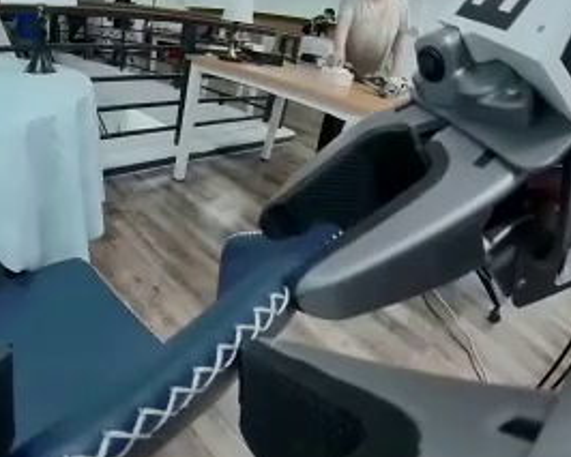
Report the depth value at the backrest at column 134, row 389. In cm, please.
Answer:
7.5 cm
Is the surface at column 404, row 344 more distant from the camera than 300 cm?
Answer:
No
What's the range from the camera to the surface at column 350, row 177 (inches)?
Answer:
7.7 in
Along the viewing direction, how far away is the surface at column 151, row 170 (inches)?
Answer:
75.6 in
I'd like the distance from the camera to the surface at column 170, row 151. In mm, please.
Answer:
2083 mm
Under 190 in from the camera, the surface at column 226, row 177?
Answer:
Yes
